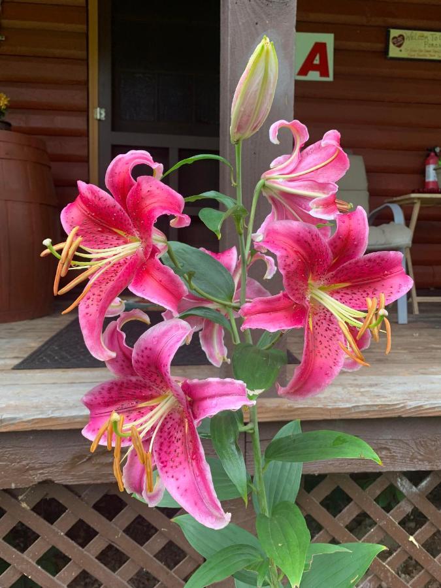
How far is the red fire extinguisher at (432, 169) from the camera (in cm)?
338.9
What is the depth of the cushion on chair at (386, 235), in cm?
240.6
